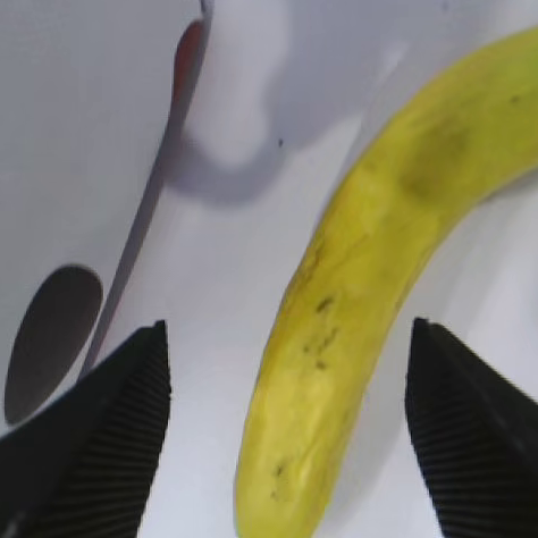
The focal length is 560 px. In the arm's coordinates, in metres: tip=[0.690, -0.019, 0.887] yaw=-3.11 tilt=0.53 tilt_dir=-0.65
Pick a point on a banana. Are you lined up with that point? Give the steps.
Banana: pixel (379, 277)
Where the gripper would land: (327, 330)
Gap right in the picture: about 0.012 m
Gap up in the picture: about 0.015 m
Picture right, in the arm's axes = (cos(yaw), sin(yaw)) = (cos(-3.11), sin(-3.11)) = (-1.000, -0.032)
Picture up, in the arm's axes = (-sin(yaw), cos(yaw)) = (0.032, -1.000)
Move = gap right * picture right + gap up * picture up = 0.012 * (-1.000, -0.032) + 0.015 * (0.032, -1.000) = (-0.012, -0.015) m
Goal = tip + move = (0.690, -0.019) + (-0.012, -0.015) = (0.678, -0.034) m
Length of the move = sqrt((-0.012)^2 + (-0.015)^2) = 0.019 m
Lined up (within 0.02 m)? 0.019 < 0.02, so yes
